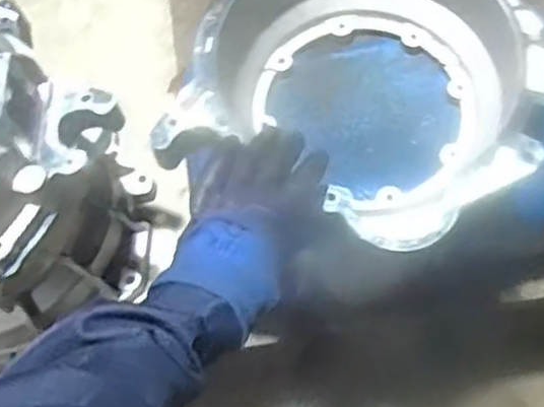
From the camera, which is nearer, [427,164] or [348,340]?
[427,164]

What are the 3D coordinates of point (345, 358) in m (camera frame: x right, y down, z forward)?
(0.134, 0.273, 1.306)

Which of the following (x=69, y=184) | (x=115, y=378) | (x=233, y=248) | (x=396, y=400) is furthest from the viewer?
(x=396, y=400)

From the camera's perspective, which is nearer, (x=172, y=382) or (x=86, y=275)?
(x=172, y=382)

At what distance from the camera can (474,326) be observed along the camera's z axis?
4.129ft

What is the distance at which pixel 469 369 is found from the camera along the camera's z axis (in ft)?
4.141

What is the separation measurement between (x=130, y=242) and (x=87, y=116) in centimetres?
25.7

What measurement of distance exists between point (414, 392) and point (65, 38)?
32.76 inches

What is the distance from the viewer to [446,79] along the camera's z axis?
761mm

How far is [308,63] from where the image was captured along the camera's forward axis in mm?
778

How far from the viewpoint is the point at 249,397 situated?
4.289ft

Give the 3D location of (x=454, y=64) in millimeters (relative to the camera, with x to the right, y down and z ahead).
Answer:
(202, -153, 763)

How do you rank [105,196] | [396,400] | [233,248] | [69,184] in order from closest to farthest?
[233,248] < [69,184] < [105,196] < [396,400]

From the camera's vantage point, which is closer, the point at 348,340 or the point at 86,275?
the point at 86,275

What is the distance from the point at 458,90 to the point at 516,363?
2.145 feet

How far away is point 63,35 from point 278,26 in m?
0.493

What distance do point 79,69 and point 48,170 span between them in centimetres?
40.6

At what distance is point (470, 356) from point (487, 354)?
0.030 metres

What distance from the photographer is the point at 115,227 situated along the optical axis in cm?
91.2

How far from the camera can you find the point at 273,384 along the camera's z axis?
131.3cm

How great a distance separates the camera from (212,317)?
19.07 inches

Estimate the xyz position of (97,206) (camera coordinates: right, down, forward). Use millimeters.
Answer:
(-200, 1, 862)

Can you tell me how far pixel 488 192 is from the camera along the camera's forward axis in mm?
607
